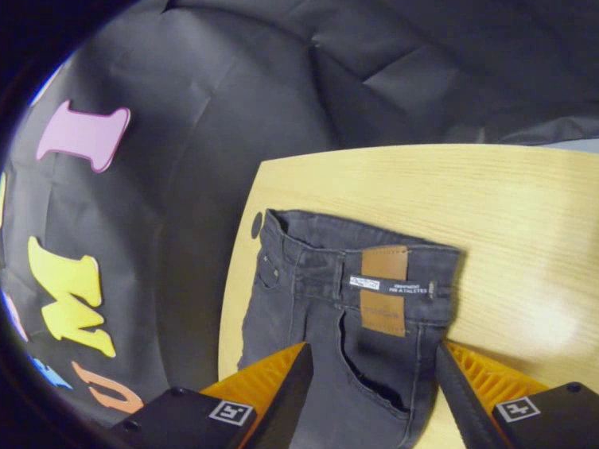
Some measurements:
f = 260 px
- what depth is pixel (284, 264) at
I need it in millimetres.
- The camera is 273 millimetres from pixel (284, 264).
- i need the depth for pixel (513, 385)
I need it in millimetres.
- 53 millimetres or so.
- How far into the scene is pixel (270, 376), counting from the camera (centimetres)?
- That's 10.0 centimetres.
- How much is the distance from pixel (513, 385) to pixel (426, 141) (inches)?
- About 36.7 inches apart.
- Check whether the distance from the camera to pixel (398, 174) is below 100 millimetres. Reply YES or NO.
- NO
